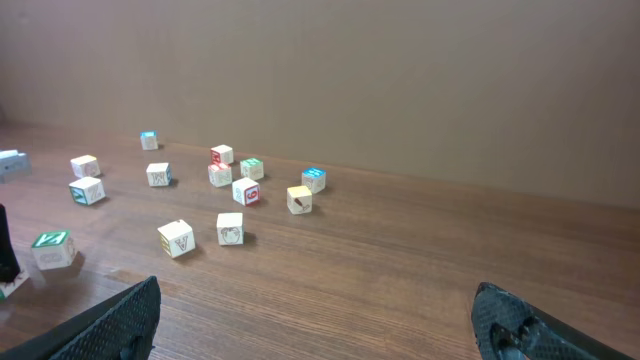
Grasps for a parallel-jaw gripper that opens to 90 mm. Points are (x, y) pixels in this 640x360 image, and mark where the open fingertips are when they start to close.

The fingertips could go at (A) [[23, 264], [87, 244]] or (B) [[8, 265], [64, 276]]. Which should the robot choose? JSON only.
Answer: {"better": "A", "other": "slips"}

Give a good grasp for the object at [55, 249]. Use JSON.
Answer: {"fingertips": [[29, 258], [84, 251]]}

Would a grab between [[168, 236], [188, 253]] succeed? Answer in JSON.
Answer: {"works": true}

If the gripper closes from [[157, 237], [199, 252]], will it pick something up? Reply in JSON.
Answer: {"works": true}

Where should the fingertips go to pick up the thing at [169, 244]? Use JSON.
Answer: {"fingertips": [[155, 253], [198, 236]]}

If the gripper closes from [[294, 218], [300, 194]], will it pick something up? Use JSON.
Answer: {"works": true}

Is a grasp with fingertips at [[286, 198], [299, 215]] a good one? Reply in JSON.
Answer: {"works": true}

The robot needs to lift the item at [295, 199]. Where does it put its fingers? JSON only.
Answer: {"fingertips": [[282, 208], [315, 202]]}

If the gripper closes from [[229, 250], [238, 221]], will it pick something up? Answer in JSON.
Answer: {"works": true}

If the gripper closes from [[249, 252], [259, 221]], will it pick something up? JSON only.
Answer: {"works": false, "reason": "slips"}

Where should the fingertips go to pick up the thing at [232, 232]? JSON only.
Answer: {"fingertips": [[210, 235], [251, 234]]}

